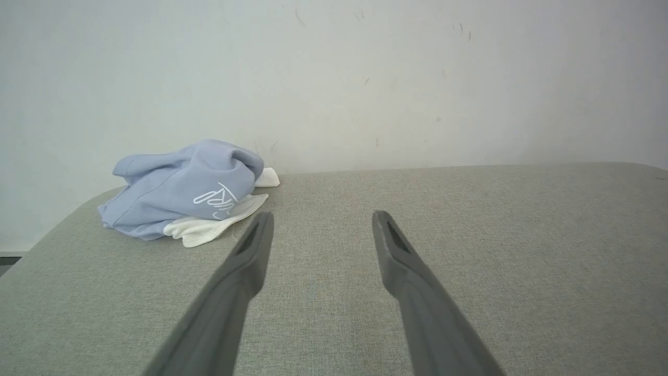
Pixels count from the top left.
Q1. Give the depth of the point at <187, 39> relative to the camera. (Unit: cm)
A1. The point at <187, 39> sits about 44.3 cm away.

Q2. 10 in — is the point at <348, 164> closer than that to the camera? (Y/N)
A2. N

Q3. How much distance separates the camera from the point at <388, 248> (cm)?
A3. The depth is 8.3 cm.

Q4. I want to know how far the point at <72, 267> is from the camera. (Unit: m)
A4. The depth is 0.284 m.

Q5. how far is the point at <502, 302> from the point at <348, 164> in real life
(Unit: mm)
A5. They're about 422 mm apart.

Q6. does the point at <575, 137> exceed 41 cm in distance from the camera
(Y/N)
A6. Y

